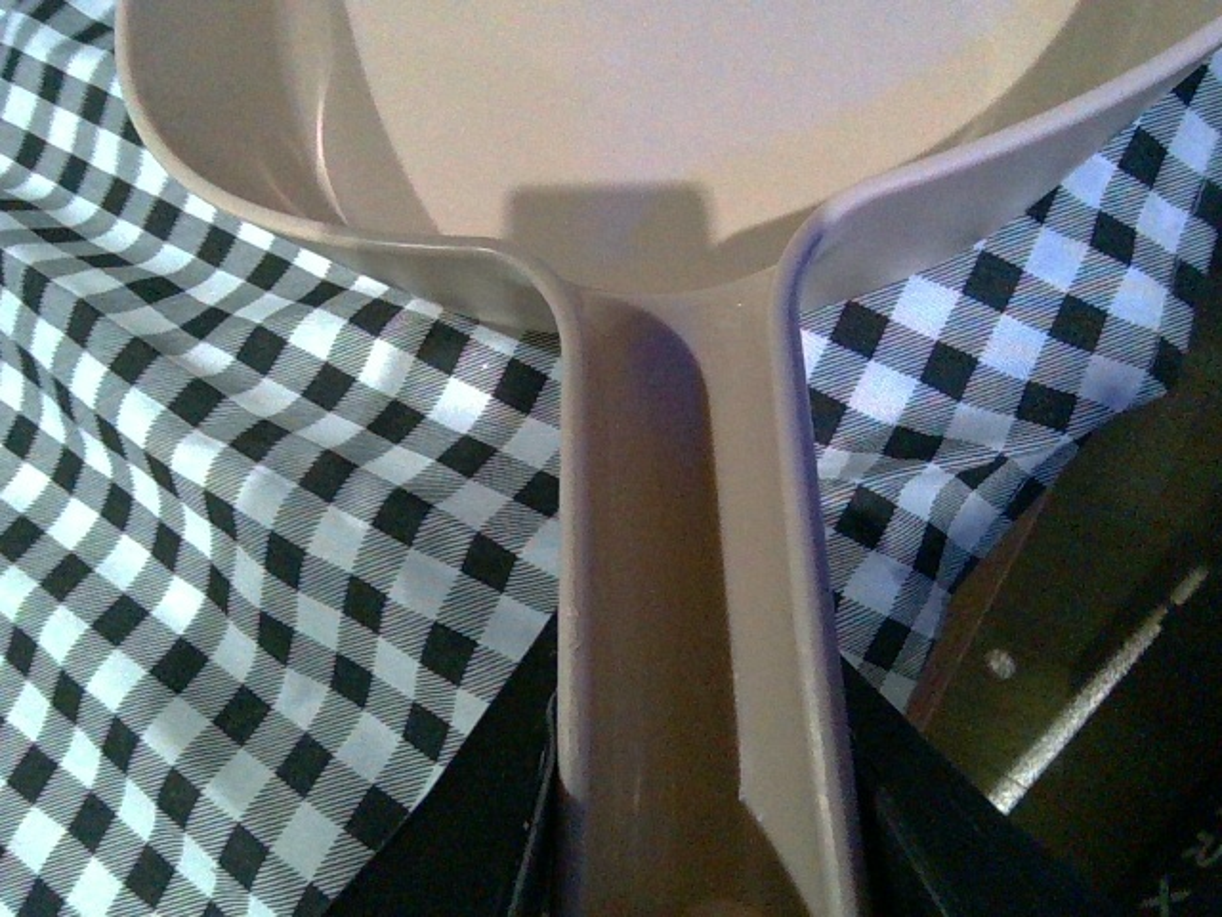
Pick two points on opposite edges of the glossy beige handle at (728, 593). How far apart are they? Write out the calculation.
Physical size ≈ 2.7 cm
Endpoints: (562, 593), (825, 593)
Size in the image = 825 - 562 = 263 px
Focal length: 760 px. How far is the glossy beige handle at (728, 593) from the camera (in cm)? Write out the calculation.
Depth = focal length · physical size / size in the image = 760 · 2.7 / 263 = 7.8 cm
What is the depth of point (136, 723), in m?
0.164
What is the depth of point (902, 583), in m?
0.153
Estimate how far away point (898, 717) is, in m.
0.078
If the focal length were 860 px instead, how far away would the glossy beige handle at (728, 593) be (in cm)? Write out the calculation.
Depth = focal length · physical size / size in the image = 860 · 2.7 / 263 = 8.8 cm
